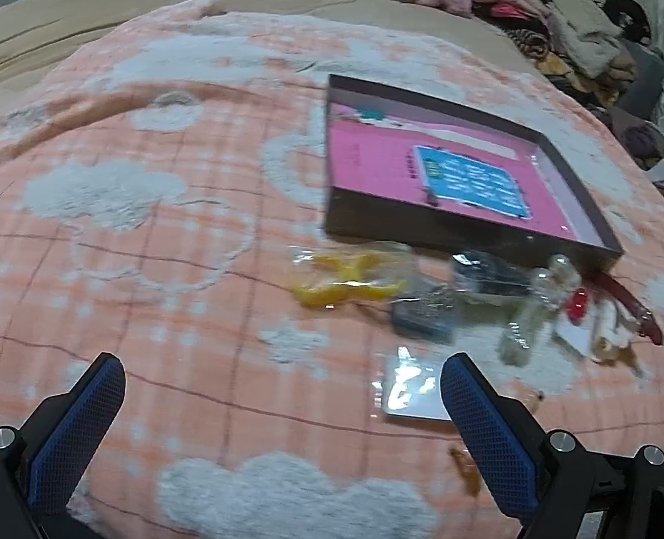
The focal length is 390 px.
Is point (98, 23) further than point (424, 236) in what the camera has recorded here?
Yes

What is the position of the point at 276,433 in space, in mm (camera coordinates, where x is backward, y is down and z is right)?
(-191, 87, -27)

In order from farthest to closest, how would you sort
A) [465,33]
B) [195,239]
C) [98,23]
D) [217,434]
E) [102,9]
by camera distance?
[465,33], [102,9], [98,23], [195,239], [217,434]

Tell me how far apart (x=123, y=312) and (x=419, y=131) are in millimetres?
361

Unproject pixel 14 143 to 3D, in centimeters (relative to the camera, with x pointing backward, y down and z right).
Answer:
(-27.0, -12.4, -30.9)

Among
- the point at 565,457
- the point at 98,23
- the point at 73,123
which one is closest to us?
the point at 565,457

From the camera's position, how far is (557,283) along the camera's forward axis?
0.279 m

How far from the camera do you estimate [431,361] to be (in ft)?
0.759

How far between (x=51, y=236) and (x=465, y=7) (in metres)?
1.640

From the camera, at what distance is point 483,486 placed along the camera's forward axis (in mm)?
195

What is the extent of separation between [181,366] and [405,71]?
0.575 metres

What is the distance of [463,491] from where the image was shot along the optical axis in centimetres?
19.3

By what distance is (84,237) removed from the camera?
0.755 feet

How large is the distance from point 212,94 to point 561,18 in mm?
1843

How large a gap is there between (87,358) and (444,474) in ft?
0.714

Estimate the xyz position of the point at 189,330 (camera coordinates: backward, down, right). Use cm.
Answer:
(-21.2, 3.6, -8.2)

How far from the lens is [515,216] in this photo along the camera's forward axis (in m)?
0.353

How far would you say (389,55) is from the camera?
24.62 inches

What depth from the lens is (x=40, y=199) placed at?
0.780 feet

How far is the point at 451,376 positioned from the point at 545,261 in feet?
0.820

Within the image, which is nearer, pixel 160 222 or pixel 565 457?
pixel 565 457

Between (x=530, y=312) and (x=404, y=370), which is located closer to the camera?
(x=404, y=370)

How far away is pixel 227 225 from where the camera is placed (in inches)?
10.30
